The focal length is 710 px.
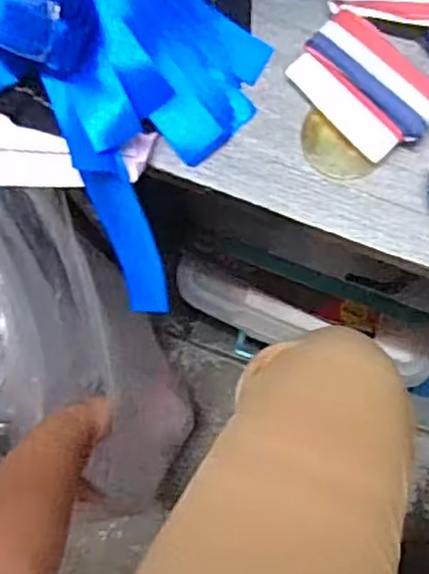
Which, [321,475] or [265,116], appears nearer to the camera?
[265,116]

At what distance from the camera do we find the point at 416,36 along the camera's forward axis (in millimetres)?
379

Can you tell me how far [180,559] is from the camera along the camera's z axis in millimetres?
504

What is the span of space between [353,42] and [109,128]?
131 millimetres

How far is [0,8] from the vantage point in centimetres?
32.5

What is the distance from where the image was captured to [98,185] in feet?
1.235

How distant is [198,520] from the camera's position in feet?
1.689

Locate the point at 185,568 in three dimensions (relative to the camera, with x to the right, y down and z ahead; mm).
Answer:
(-20, 200, 501)

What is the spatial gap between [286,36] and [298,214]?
10.3 cm

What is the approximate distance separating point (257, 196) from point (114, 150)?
75 mm

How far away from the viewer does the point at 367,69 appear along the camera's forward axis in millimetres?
366

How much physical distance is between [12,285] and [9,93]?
26.7 centimetres

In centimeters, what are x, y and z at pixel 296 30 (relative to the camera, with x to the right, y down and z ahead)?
(4.6, -14.0, 39.9)

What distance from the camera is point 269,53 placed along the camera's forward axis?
0.394 meters

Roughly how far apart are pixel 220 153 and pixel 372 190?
82 millimetres

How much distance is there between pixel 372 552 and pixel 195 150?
32.3cm

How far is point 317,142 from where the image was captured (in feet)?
1.242

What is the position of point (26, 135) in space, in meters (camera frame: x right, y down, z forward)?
(-0.103, -0.084, 0.418)

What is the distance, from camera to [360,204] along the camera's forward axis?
369 mm

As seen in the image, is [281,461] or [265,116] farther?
[281,461]
